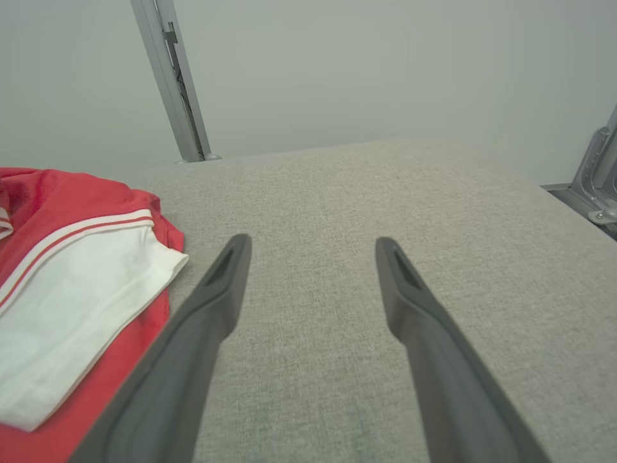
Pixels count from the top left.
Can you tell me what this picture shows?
A gripper's two dark fingers reach over a grey fabric-like surface, with a piece of red and white cloth lying at the left.
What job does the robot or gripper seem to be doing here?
Probably handling or folding cloth
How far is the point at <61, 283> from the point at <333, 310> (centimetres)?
Somewhere around 16.7 cm.
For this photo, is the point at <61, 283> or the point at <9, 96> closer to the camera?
Closer: the point at <61, 283>
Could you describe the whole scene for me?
Two dark gripper fingers extend from the bottom of the view over a broad, speckled grey surface. A red cloth with a white section and a red stripe lies at the left edge. Behind the surface is a plain pale wall with a metal post, and another metal fitting is visible at the right.
